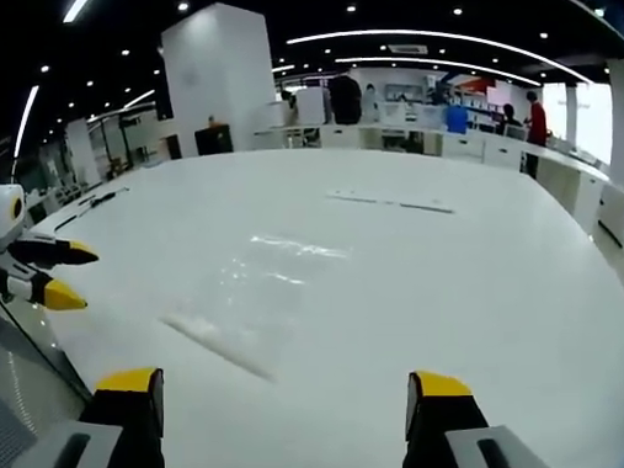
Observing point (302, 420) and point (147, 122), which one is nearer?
point (302, 420)

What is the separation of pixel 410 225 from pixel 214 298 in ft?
1.163

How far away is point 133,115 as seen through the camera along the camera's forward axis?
477.0 centimetres

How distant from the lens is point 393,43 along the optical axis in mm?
4629

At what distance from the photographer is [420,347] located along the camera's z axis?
228mm

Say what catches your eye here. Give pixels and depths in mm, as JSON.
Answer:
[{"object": "bag", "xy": [259, 290], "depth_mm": 328}, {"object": "table", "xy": [481, 290], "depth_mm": 288}, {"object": "white pillar", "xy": [216, 80], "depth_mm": 2300}]

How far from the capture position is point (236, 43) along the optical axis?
2.266 m

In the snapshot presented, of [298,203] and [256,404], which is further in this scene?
[298,203]

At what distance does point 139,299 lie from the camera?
0.312 meters

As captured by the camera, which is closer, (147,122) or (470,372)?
(470,372)

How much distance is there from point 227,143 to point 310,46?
13.757 ft

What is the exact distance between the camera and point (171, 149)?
9.383 feet

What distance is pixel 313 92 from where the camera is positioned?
229.4 cm

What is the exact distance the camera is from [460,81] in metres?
4.816

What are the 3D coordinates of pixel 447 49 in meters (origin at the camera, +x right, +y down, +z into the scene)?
(3.499, -4.542, 4.551)

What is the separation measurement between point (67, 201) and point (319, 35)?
624.6 cm

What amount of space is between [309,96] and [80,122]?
5.739 m

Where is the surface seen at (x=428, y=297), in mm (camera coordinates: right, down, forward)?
(147, 77, 292)
